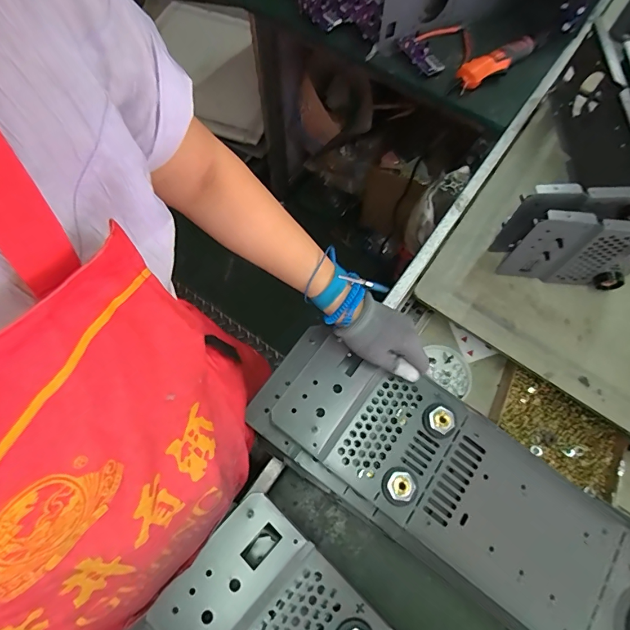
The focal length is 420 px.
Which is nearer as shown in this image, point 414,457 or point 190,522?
point 190,522

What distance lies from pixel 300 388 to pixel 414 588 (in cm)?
26.2

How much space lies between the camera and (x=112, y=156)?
21.6cm

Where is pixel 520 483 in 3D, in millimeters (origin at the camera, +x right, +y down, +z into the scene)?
(231, 189, 476)

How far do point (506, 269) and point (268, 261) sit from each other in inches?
16.12

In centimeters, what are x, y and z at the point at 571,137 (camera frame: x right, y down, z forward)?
(49.2, -34.0, 78.3)

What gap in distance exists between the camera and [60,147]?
198 mm

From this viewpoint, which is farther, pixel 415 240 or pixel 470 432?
pixel 415 240

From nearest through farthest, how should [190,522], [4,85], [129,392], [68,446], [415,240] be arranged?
1. [4,85]
2. [68,446]
3. [129,392]
4. [190,522]
5. [415,240]

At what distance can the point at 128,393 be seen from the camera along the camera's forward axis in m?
0.247

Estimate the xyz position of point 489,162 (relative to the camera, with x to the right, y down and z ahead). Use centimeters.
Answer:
(31.7, -27.8, 74.7)

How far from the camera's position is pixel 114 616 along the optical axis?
34.1cm

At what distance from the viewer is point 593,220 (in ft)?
1.722

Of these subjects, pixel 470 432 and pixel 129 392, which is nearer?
pixel 129 392

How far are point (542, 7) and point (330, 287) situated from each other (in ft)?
3.110

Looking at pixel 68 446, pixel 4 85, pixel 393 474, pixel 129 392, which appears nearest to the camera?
pixel 4 85

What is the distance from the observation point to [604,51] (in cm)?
67.6

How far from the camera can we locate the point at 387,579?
49.8 cm

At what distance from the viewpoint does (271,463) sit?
1.797ft

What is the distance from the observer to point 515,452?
0.488 m

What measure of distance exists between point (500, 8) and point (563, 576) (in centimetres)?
117.3

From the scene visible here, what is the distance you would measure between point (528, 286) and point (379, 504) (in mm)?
415

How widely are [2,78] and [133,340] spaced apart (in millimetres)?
138
